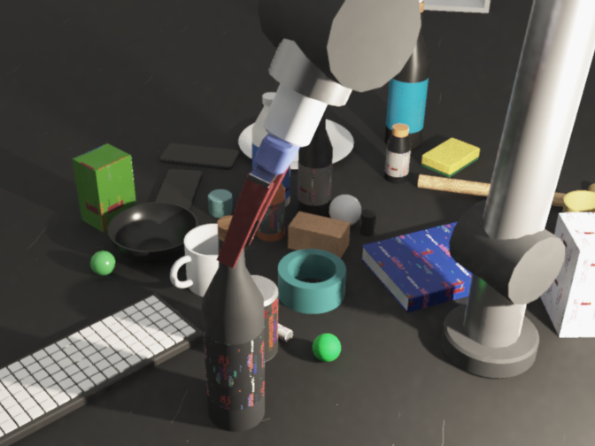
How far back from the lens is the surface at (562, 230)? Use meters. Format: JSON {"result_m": 1.24}
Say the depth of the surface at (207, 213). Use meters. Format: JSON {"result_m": 1.53}
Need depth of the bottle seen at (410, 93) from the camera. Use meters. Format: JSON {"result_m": 1.67}
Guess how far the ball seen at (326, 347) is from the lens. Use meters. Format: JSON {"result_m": 1.18}
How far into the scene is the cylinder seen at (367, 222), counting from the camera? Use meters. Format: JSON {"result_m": 1.46}
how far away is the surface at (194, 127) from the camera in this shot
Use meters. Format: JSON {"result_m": 1.81}
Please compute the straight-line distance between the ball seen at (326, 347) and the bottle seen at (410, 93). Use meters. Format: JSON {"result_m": 0.68}
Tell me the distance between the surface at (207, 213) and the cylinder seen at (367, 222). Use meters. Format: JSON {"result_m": 0.29}
